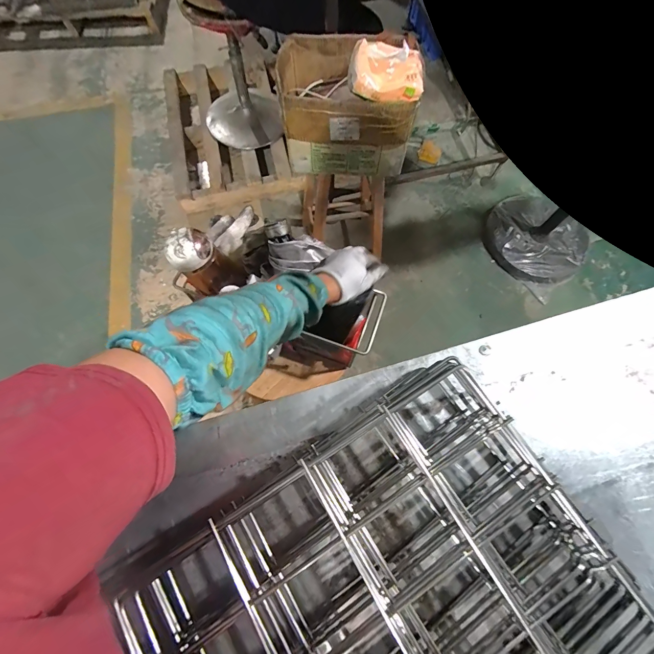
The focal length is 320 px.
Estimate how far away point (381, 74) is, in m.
0.577
